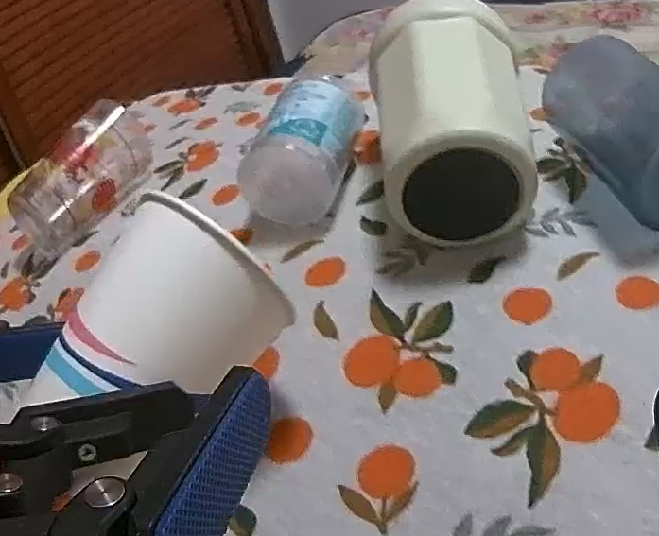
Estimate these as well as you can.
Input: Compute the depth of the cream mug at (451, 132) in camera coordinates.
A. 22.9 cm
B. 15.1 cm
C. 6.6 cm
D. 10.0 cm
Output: A
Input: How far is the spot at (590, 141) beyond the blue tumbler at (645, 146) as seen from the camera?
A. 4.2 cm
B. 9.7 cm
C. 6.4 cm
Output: A
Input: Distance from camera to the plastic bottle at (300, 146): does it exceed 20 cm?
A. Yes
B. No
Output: A
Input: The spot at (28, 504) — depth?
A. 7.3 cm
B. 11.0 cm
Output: B
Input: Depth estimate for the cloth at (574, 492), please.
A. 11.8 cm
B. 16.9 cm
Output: B
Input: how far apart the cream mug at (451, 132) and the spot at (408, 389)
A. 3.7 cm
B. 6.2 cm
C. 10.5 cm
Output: C
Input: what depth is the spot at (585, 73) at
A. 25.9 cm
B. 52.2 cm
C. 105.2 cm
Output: A
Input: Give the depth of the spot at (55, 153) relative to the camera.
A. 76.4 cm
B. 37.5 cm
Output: B
